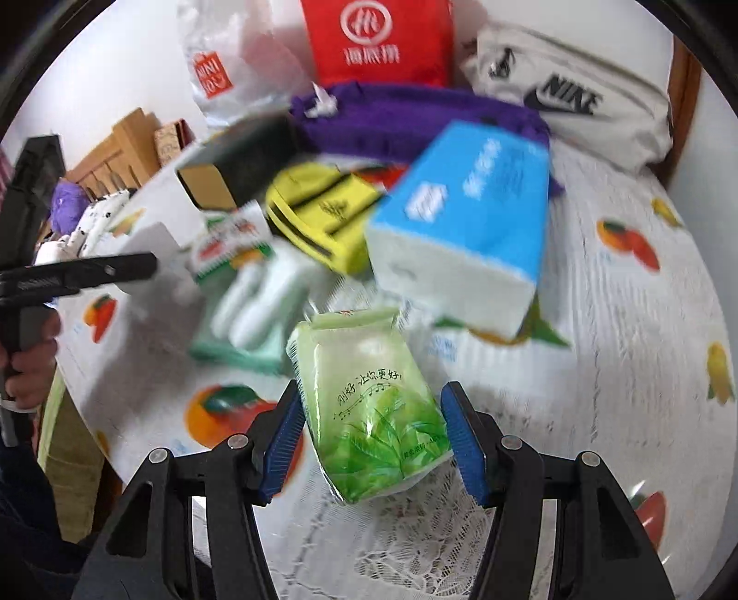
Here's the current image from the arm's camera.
distance from camera to the white block located at (152, 240) ... 150mm
viewer distance to the green tissue pack located at (373, 415) ... 104mm
lens-to-pixel (506, 249) distance ... 116mm
depth to pixel (518, 339) ... 150mm
farther object (pixel (399, 423) | pixel (567, 357)) ... pixel (567, 357)
